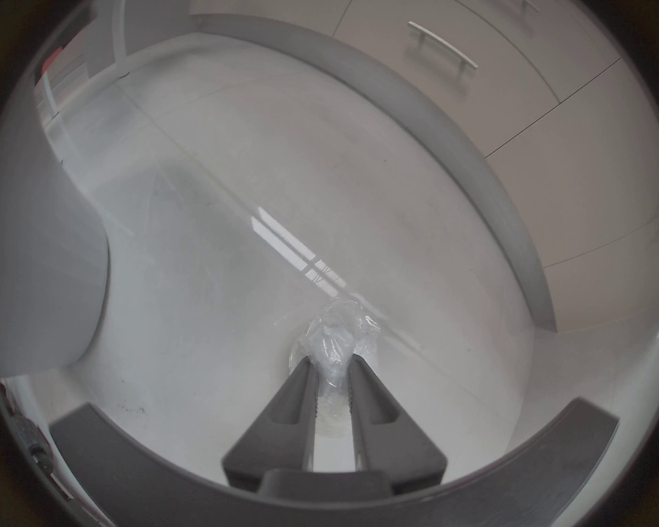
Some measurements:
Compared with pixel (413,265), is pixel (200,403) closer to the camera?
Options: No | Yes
Yes
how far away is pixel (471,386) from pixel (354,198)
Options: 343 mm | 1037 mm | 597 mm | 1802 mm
343 mm
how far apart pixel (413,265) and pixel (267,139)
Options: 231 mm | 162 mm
231 mm
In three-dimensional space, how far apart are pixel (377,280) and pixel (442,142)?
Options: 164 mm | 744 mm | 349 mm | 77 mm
349 mm
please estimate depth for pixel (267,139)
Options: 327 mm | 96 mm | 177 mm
177 mm
